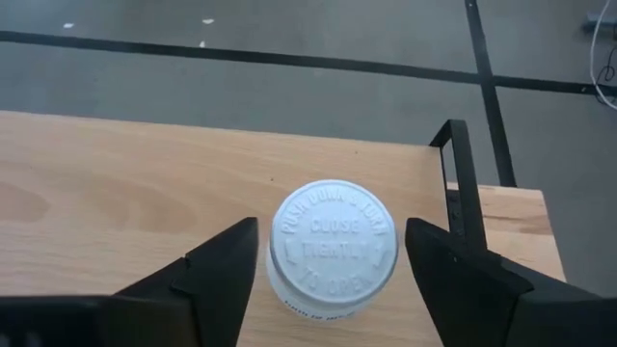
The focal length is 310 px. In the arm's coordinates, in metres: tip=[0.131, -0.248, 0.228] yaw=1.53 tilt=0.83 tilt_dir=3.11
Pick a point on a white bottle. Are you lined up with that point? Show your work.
White bottle: at (331, 248)
Spot straight below the gripper: (336, 228)
Offset right in the picture ≈ -0.003 m
Offset up in the picture ≈ -0.008 m
Picture right, in the arm's axes = (cos(yaw), sin(yaw)) = (cos(1.53), sin(1.53)) = (0.041, 0.999)
Picture up, in the arm's axes = (-sin(yaw), cos(yaw)) = (-0.999, 0.041)
Move = offset right × picture right + offset up × picture up = -0.003 × (0.041, 0.999) + (-0.008) × (-0.999, 0.041) = (0.008, -0.003) m
New position = tip + move = (0.131, -0.248) + (0.008, -0.003) = (0.139, -0.251) m
Length of the move = √(0.008² + (-0.003)²) = 0.009 m
Lined up (within 0.02 m)? 0.009 < 0.02, so yes
